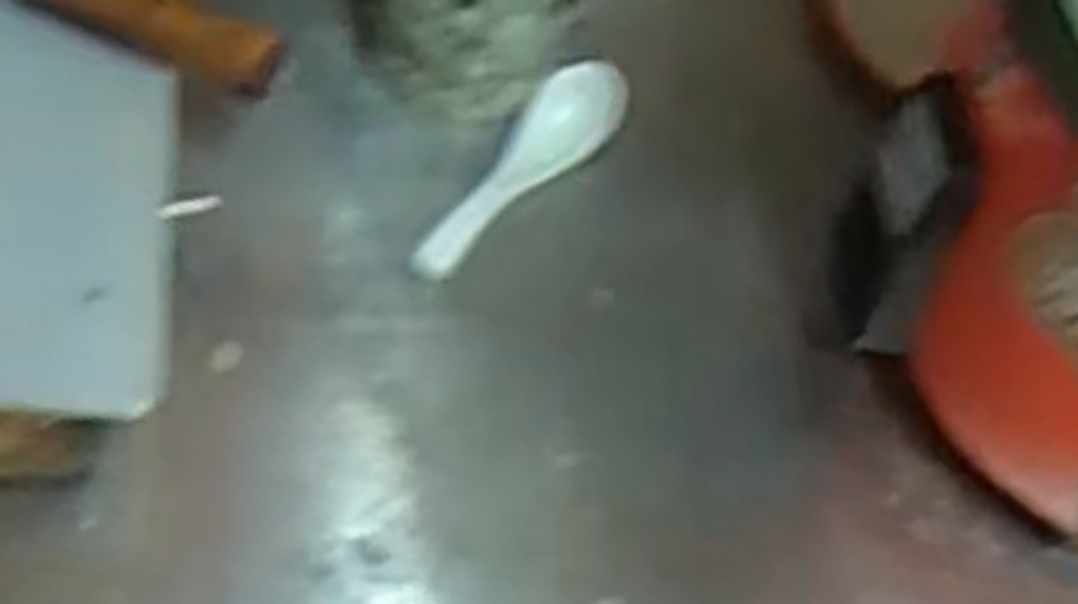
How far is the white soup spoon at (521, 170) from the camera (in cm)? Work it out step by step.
Edge pixels: (414, 273), (618, 69)
Actual size across the view: about 13.9 cm
Size in pixels = sqrt((618 - 414)^2 + (273 - 69)^2) = 288 px
Focal length: about 1920 px
Distance from the camera = focal length * actual size / size in pixels = 1920 * 13.9 / 288 = 92.7 cm
